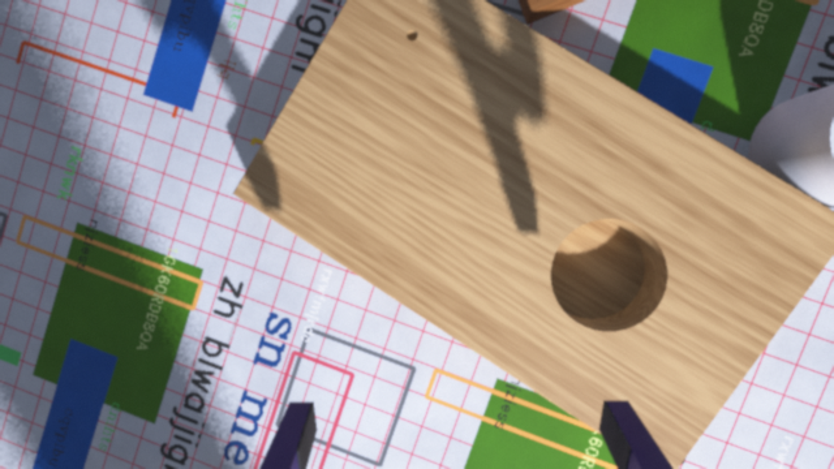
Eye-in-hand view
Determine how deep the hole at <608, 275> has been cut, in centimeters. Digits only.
2.3
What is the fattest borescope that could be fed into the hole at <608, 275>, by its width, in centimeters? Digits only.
4.5
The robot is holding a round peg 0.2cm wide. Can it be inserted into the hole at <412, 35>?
yes
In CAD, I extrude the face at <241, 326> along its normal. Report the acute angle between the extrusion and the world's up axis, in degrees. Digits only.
0
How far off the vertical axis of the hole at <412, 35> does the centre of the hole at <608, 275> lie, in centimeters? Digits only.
12.5
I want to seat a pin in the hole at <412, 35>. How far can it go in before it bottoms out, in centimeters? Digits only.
0.3
